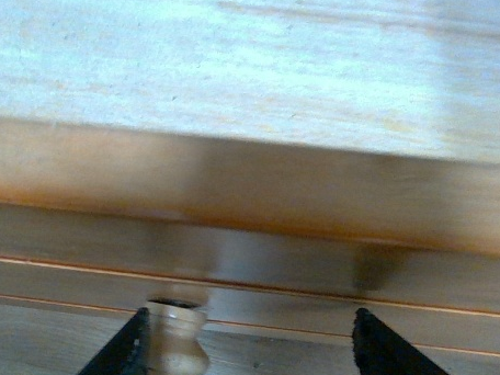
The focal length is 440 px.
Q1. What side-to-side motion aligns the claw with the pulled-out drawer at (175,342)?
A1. About 0.015m left, I think.

